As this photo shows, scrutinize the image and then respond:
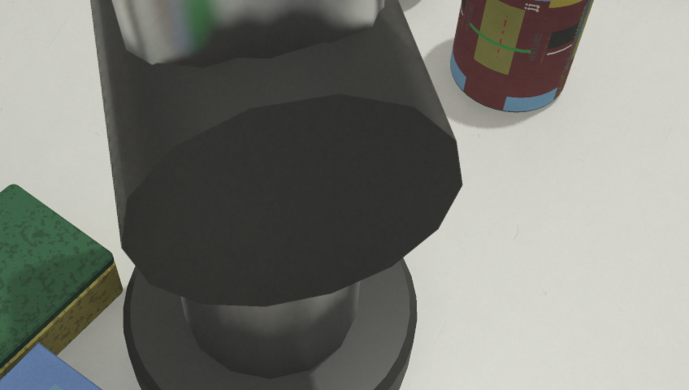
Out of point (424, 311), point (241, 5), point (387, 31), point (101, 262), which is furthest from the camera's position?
point (424, 311)

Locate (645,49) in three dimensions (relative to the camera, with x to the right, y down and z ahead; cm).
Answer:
(19.9, -9.7, 60.2)

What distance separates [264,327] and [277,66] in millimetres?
155

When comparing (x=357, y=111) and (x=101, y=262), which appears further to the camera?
(x=101, y=262)

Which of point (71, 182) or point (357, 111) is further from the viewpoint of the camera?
point (71, 182)

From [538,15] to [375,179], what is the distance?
25.4 cm

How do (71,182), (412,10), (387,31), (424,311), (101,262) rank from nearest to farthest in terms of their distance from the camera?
1. (387,31)
2. (101,262)
3. (424,311)
4. (71,182)
5. (412,10)

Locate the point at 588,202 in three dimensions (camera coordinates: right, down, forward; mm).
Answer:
(141, 4, 525)

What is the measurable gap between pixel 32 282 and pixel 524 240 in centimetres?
26.1

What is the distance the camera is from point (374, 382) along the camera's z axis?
16.33 inches

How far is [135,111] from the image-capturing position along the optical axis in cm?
26.5

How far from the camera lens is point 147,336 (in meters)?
0.423

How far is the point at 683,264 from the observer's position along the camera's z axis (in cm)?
50.2

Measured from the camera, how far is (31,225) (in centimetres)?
45.7

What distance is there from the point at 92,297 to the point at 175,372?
0.068 metres

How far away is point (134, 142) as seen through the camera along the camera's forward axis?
26.1 cm

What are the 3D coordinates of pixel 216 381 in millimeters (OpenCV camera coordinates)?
(-58, 84, 412)

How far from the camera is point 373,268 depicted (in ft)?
1.053

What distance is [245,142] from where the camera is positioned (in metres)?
0.249

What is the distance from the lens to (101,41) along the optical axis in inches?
12.03

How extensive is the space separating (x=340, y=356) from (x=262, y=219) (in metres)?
0.158

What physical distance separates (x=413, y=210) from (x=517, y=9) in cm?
23.5

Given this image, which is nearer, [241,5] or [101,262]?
[241,5]
